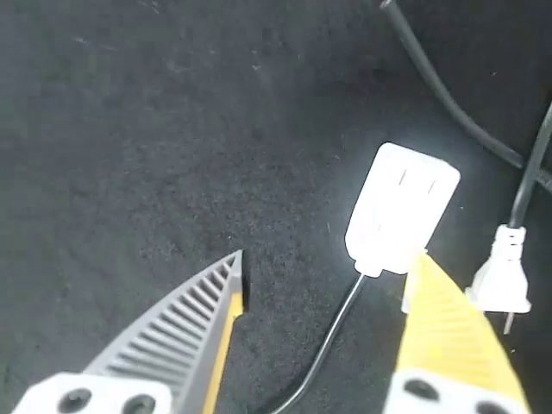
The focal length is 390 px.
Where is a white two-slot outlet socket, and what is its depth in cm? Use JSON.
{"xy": [401, 211], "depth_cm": 15.7}
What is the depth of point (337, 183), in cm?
17.6
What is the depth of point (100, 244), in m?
0.195
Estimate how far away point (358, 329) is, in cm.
19.5
